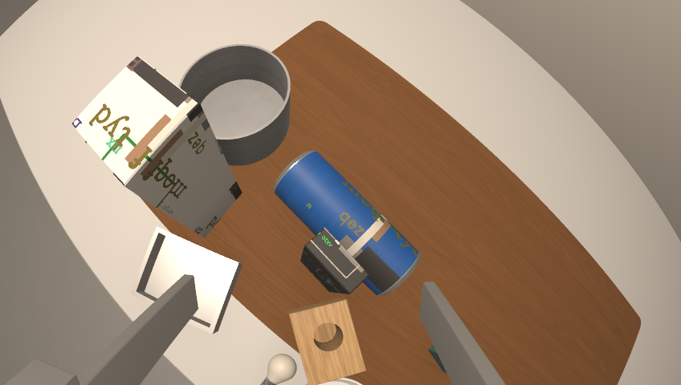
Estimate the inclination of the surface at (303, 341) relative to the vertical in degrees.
90
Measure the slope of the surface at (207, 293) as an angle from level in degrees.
0
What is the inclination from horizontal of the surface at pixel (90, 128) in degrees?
0
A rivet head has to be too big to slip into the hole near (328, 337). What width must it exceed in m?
0.023
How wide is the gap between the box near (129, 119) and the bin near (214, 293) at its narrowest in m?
0.009
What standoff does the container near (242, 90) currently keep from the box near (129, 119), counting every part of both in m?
0.006
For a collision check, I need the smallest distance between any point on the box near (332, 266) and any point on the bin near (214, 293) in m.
0.053
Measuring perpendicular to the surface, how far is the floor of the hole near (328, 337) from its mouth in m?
0.044
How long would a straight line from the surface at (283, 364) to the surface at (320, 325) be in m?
0.050
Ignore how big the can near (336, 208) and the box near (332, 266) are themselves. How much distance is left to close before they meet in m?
0.007
